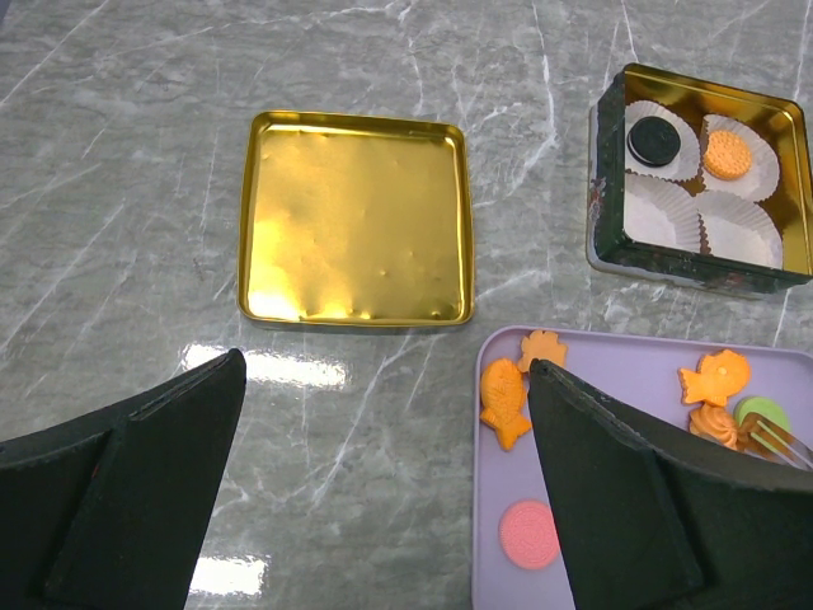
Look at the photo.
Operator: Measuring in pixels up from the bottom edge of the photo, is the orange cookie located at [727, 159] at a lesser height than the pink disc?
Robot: no
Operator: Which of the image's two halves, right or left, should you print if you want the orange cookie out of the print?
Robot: left
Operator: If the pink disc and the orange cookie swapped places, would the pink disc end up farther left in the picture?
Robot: no
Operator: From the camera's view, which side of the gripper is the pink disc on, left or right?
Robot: right
